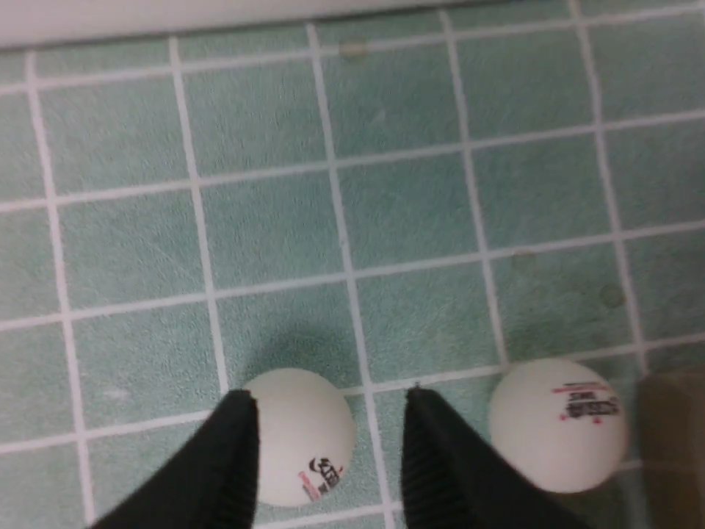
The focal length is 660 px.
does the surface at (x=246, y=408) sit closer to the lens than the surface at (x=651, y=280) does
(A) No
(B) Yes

B

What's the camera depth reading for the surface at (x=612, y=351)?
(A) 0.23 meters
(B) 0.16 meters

A

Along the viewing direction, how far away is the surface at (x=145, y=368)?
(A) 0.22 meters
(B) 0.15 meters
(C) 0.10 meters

A

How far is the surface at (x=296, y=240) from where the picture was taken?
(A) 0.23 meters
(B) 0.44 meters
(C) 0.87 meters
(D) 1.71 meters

A

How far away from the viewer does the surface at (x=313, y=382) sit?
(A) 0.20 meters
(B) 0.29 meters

A

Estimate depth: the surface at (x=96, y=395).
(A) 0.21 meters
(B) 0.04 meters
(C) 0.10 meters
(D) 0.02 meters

A

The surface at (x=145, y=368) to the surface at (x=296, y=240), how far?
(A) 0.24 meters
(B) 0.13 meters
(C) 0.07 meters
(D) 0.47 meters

C

